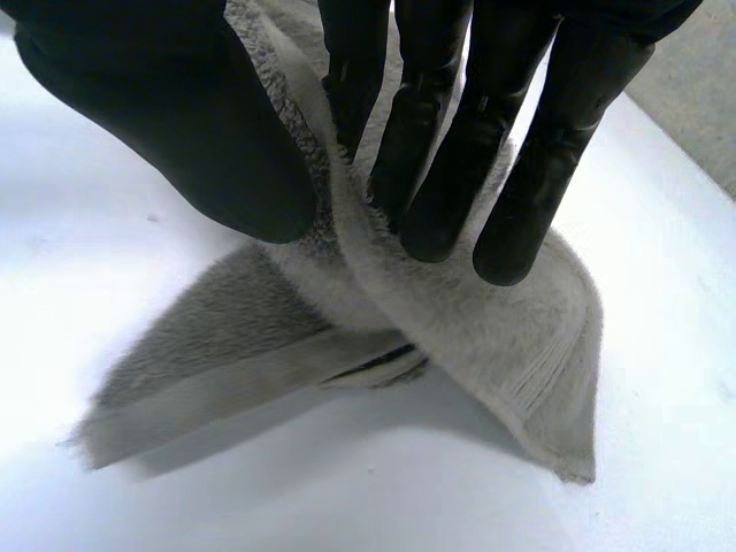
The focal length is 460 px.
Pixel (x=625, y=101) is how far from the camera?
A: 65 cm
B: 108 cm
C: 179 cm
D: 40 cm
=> A: 65 cm
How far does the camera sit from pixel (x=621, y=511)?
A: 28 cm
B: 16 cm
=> A: 28 cm
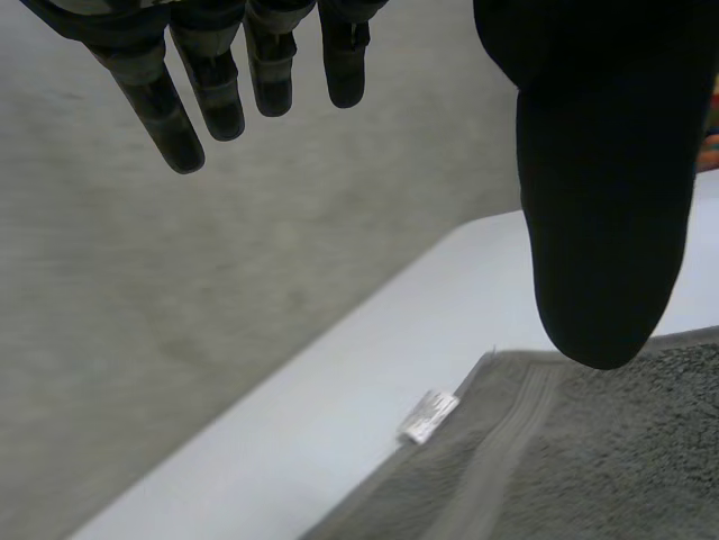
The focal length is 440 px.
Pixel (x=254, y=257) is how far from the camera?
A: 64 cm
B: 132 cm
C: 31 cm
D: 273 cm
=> A: 64 cm
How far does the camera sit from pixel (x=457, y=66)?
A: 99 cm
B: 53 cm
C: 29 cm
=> A: 99 cm
